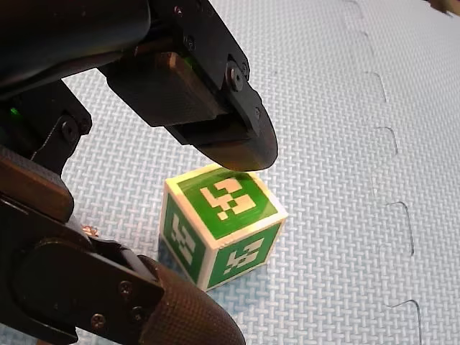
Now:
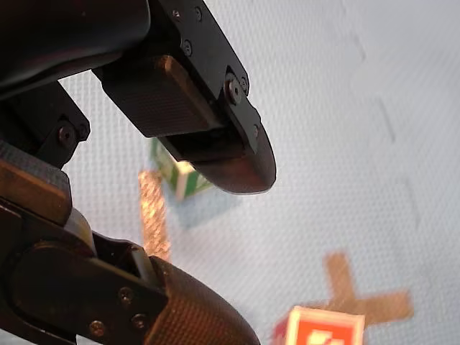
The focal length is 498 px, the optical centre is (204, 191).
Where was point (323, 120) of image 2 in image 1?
[329, 215]
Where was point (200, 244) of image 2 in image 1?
hidden
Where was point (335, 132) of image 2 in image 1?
[341, 231]
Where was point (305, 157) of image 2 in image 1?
[293, 253]
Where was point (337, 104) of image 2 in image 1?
[352, 200]
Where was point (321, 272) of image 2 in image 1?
out of view
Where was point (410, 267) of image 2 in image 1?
out of view
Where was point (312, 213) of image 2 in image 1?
[284, 321]
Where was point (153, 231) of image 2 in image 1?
hidden
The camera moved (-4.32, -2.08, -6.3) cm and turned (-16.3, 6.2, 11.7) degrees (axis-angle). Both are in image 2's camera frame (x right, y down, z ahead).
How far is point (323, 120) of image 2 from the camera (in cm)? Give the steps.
Same point in image 1: (329, 215)
Lens distortion: too large to triangulate
Depth by eye ≈ 29.1 cm
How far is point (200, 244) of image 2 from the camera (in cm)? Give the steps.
Same point in image 1: hidden, so can't triangulate
Depth by eye ≈ 24.7 cm
